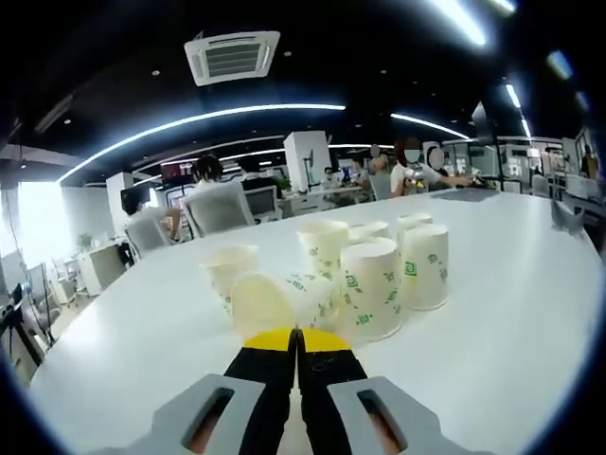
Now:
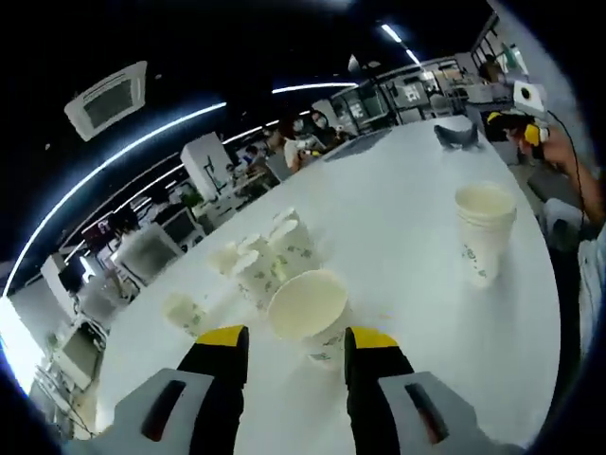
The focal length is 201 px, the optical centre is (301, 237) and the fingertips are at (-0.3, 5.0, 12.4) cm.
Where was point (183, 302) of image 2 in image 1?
[244, 263]
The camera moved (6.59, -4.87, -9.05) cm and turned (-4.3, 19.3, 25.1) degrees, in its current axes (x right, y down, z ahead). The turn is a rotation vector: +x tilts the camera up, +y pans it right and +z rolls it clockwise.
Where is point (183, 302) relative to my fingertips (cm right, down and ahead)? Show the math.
Same point in image 1: (244, 263)
Lens distortion: too large to triangulate
Estimated depth: about 26.2 cm
Right of the camera: about -18.3 cm
Down from the camera: about 10.1 cm
From the fingertips = (right, down, depth) - fingertips = (-18.3, 10.1, 26.2) - (-0.3, 5.0, 12.4) = (-18.0, 5.1, 13.8) cm
Would closing now pinch that exact spot? no
